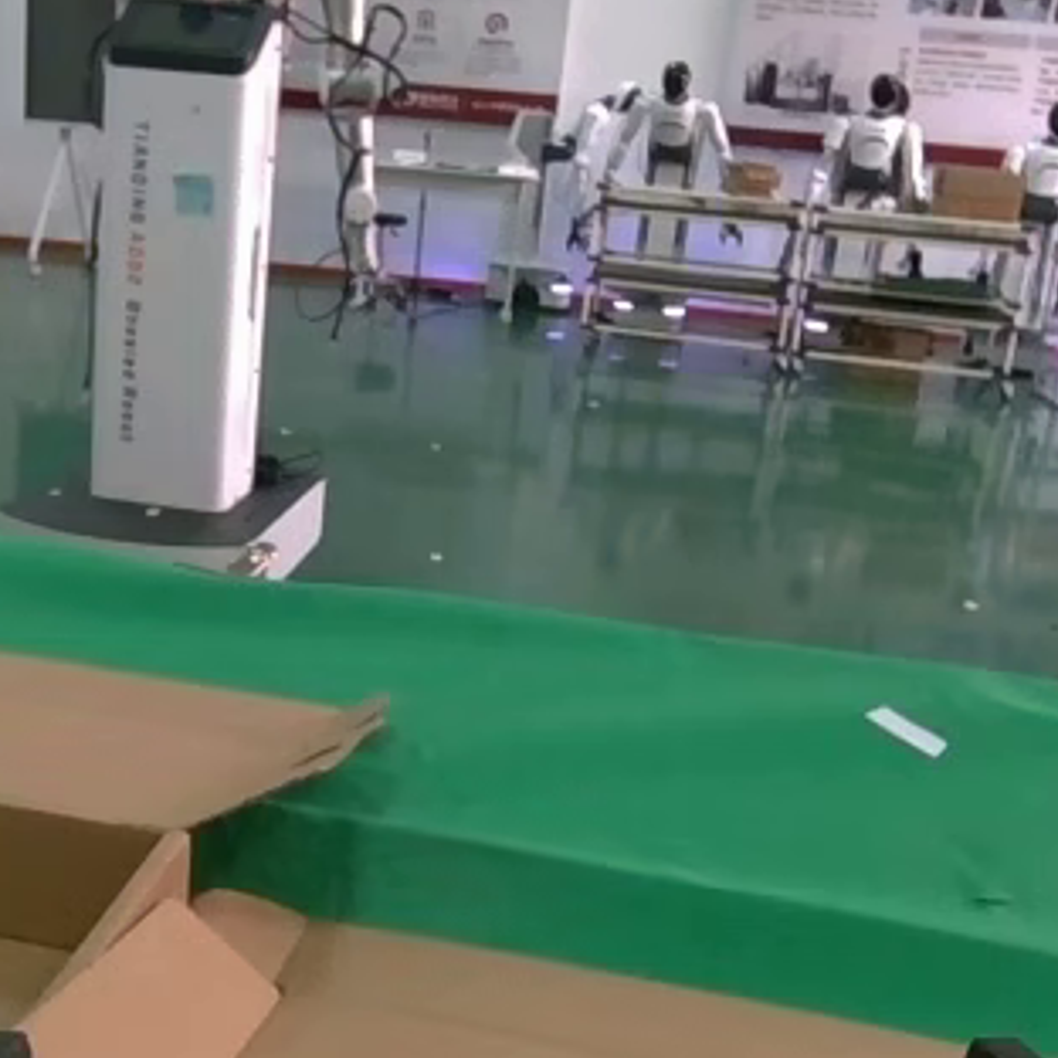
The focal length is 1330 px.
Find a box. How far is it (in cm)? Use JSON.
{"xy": [974, 194], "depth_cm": 580.0}
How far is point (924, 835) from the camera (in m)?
0.570
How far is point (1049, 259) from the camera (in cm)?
576.6
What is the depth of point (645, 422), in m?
4.852
